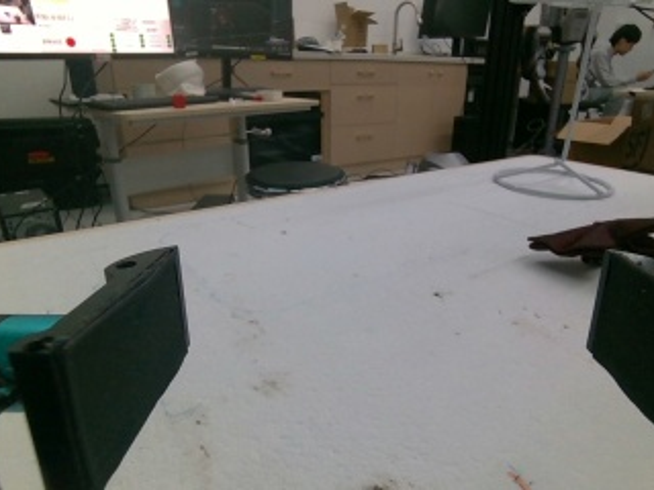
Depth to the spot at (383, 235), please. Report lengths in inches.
14.9
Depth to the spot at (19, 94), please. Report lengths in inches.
98.9
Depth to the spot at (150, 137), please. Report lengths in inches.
72.2
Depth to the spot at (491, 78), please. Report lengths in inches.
74.6
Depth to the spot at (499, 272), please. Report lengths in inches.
12.2
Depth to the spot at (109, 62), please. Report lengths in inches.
66.8
